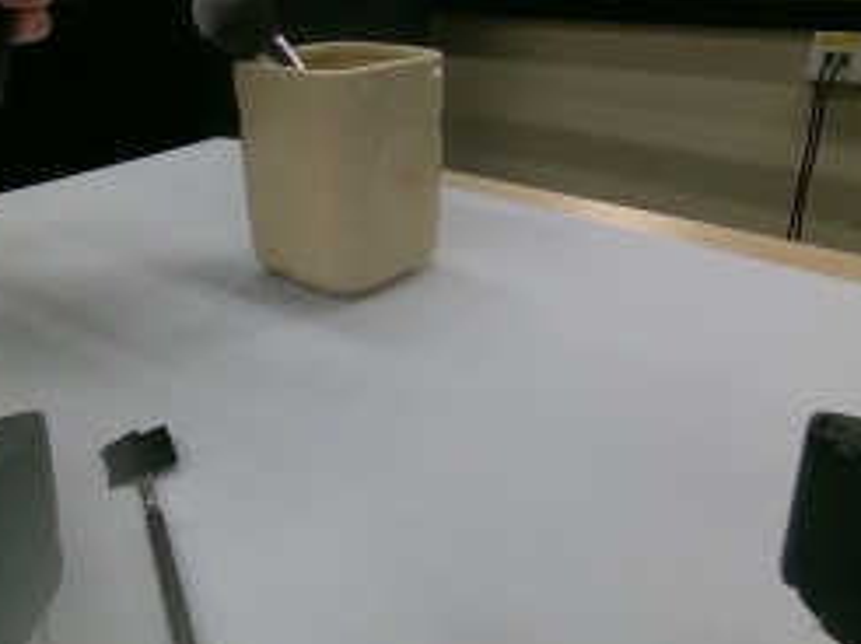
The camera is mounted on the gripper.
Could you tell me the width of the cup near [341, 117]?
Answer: Close to 9.6 cm.
